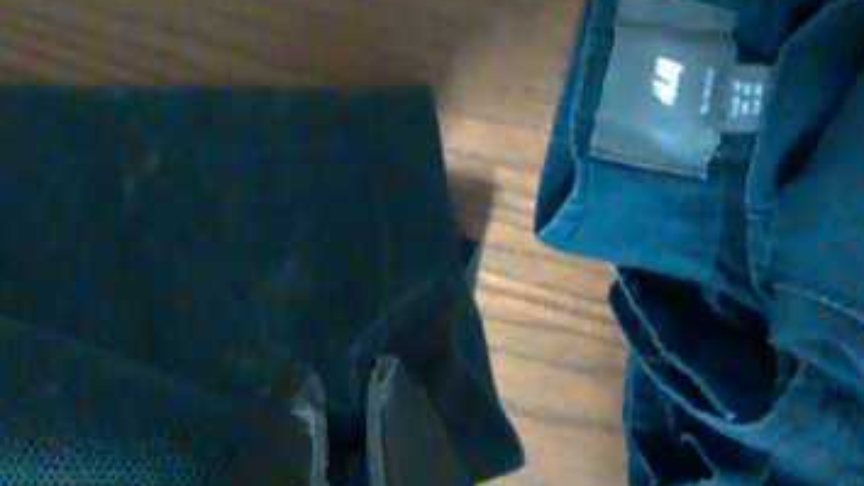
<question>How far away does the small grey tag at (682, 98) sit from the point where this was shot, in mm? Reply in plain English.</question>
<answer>The camera is 183 millimetres from the small grey tag at (682, 98).</answer>
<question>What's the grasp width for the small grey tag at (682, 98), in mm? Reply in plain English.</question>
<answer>I'd estimate 37 millimetres.</answer>
